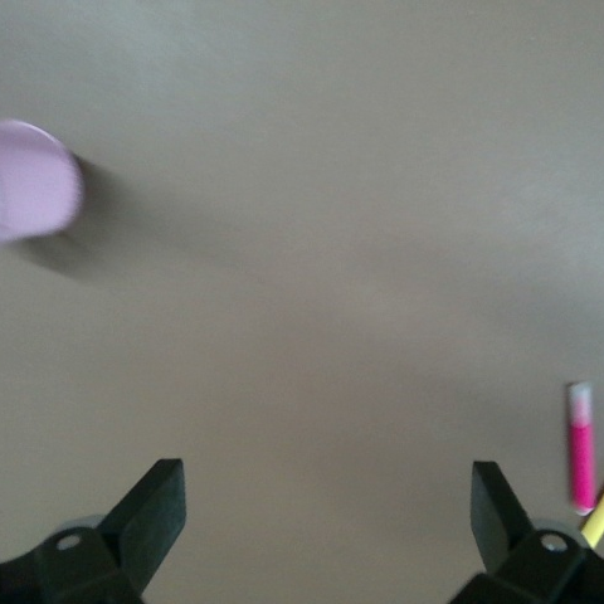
If a grasp were aimed at the exact centre of this view, on which side of the pink cup would the gripper close, right or left? right
In the camera image, if the gripper moves a little to the left, is it moving away from or toward the pink cup? toward
